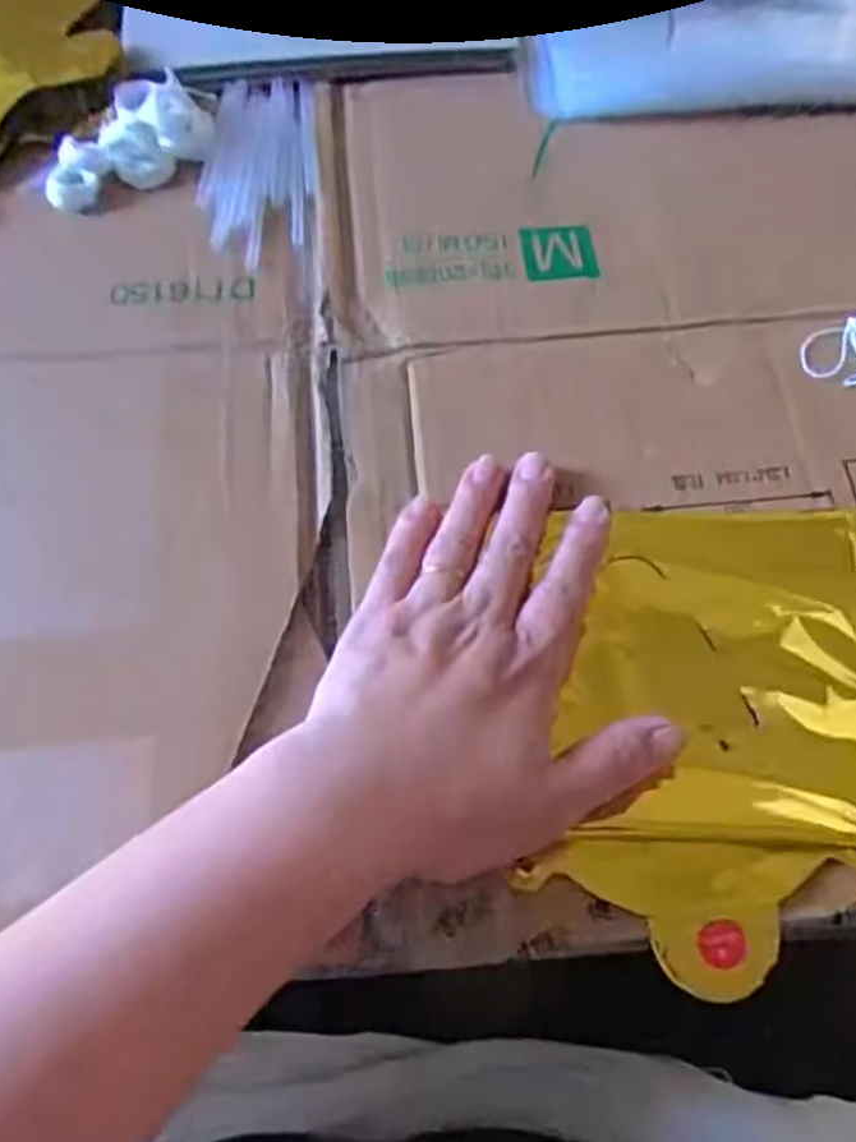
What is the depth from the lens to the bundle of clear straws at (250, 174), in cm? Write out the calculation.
Edges: (249, 83), (249, 269)
Actual span across the view ~ 9.1 cm
Span in the image = 269 - 83 = 186 px
Focal length ~ 910 px
Depth = focal length * actual span / span in the image = 910 * 9.1 / 186 = 44.5 cm
